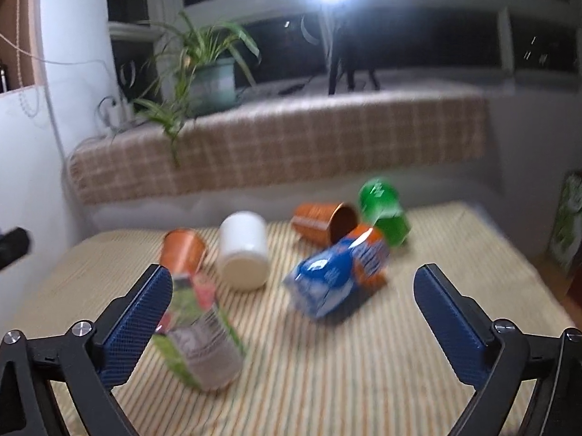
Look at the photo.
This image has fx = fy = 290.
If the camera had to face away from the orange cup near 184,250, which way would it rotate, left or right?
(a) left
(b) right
b
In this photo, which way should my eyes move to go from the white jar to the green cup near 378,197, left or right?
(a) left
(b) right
b
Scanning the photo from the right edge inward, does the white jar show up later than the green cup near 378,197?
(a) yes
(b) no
a
